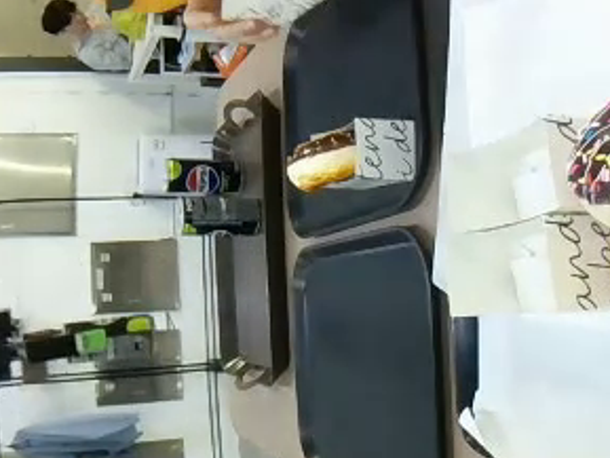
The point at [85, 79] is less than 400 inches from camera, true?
Yes
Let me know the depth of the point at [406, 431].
65.3 centimetres
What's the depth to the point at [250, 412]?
114.0 centimetres
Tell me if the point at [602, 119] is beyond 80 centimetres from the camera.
No
